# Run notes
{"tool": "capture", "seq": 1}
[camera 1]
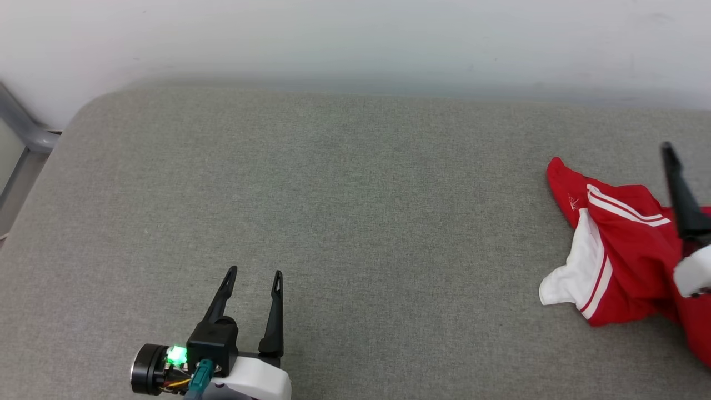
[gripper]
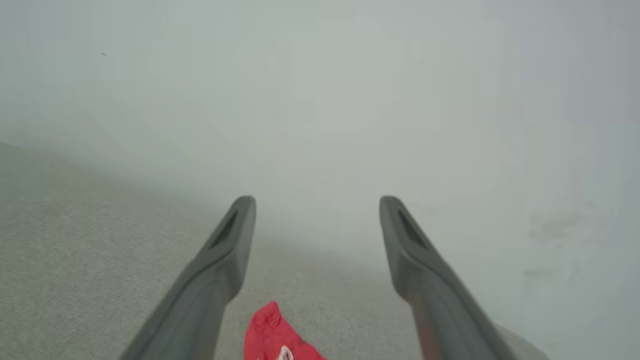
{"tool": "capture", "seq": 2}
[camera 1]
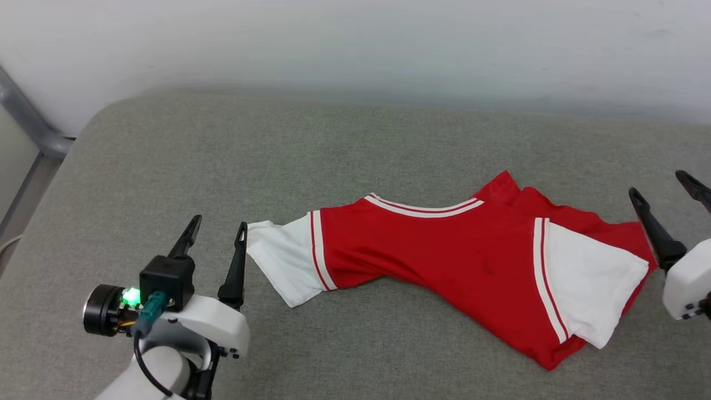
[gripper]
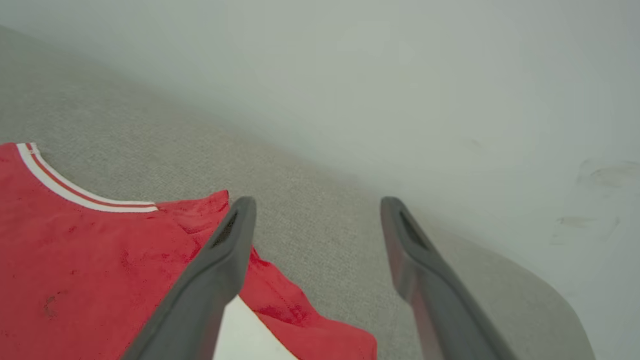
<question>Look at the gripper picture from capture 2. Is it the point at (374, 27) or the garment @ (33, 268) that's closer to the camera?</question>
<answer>The garment @ (33, 268).</answer>
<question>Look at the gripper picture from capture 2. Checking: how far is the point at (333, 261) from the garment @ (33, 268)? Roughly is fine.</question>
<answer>9 inches.</answer>
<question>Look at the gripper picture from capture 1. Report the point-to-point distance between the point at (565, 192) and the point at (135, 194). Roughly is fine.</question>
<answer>26 inches.</answer>
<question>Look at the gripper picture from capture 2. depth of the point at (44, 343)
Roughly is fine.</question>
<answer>7 inches.</answer>
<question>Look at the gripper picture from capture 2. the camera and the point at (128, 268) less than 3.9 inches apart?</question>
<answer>No.</answer>
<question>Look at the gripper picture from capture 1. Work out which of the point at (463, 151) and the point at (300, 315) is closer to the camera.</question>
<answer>The point at (300, 315).</answer>
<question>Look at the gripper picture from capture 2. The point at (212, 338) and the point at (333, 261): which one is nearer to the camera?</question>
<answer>The point at (212, 338).</answer>
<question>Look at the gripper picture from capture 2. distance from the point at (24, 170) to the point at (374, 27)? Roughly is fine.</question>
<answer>18 inches.</answer>
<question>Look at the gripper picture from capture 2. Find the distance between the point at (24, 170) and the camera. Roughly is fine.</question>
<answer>11 inches.</answer>
